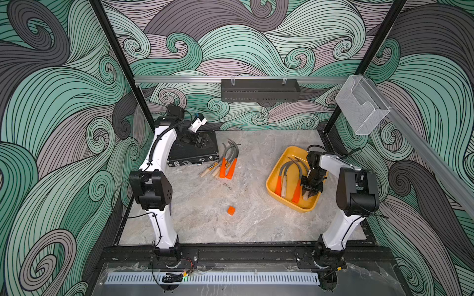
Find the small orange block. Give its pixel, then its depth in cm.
(230, 211), 86.0 cm
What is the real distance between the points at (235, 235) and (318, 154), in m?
0.507
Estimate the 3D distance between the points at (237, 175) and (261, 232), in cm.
31.6
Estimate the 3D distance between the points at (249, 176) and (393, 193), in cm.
64.0
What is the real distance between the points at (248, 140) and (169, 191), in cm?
72.0
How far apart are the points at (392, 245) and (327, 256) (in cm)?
35.7
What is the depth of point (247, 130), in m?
1.264
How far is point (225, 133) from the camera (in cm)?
123.0
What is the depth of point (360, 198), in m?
0.512
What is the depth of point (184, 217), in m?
0.867
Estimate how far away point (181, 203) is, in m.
0.909
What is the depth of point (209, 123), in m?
1.225
